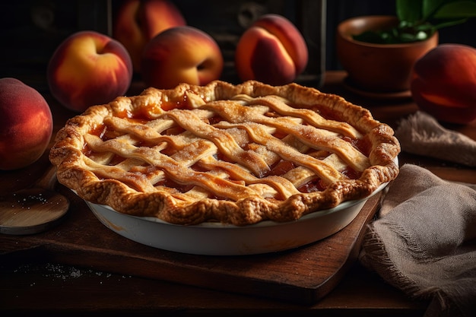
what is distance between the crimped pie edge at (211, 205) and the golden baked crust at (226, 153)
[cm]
It's about 9.8 cm.
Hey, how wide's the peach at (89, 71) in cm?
I'd estimate 8.3 cm.
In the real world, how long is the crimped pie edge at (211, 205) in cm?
Looks like 25.3 cm.
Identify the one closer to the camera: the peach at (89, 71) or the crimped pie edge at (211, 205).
The crimped pie edge is in front.
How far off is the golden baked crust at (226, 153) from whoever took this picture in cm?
Roughly 78.5 cm from the viewpoint.
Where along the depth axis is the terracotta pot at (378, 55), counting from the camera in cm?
It's 102.7 cm away.
